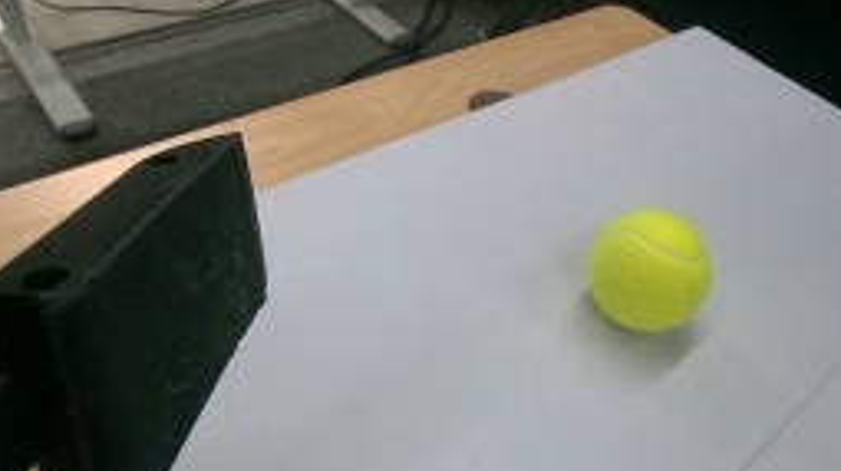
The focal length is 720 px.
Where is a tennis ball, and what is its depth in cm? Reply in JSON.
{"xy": [651, 261], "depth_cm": 36.3}
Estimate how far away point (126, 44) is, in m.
1.716
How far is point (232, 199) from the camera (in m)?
0.088
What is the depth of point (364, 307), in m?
0.376
